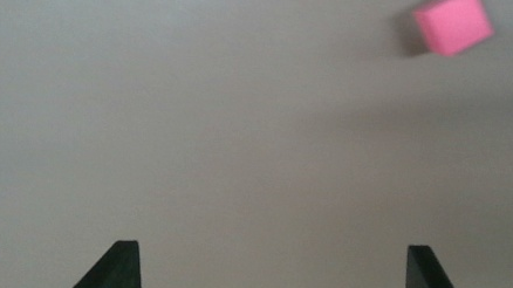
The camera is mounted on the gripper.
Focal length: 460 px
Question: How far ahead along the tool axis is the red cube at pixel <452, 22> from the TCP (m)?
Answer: about 0.379 m

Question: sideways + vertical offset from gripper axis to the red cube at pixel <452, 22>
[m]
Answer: 0.186 m right and 0.118 m up

